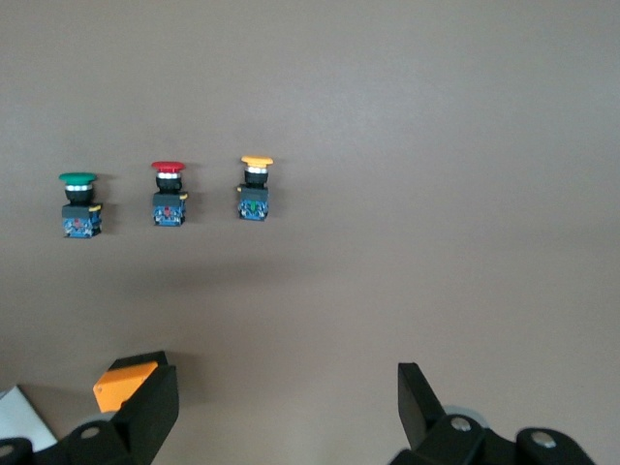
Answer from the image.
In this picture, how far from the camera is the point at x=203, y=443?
Along the camera's viewing axis, the point at x=203, y=443 is 57.1cm out.
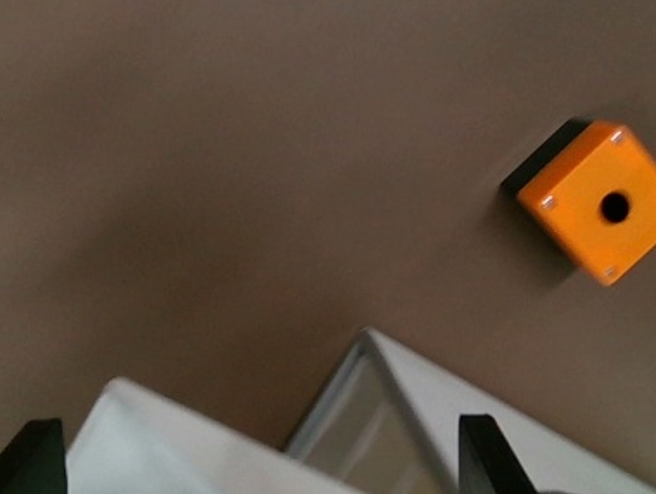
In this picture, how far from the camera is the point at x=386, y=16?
Along the camera's viewing axis, the point at x=386, y=16 is 43.6cm out.
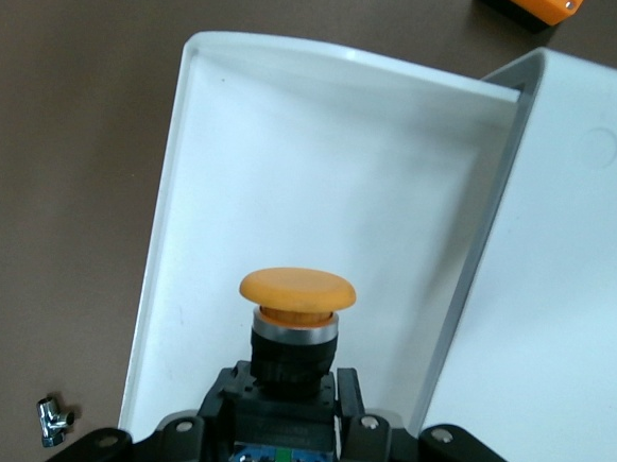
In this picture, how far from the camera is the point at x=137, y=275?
Along the camera's viewing axis, the point at x=137, y=275 is 48.0cm out.
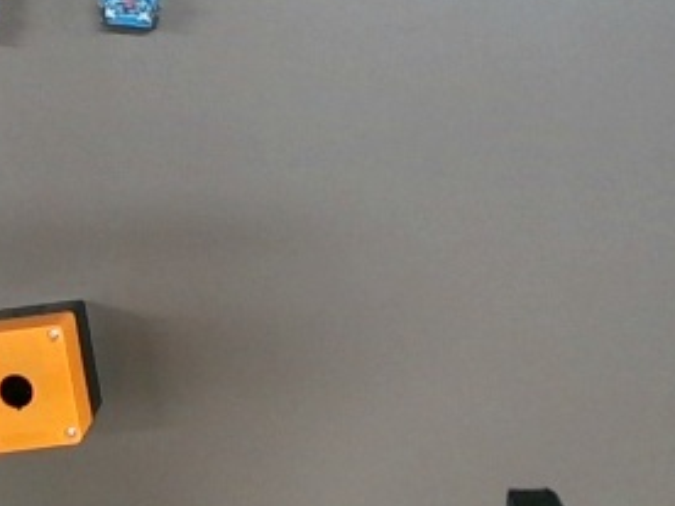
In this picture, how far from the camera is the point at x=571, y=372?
Along the camera's viewing axis, the point at x=571, y=372 is 66.8cm out.
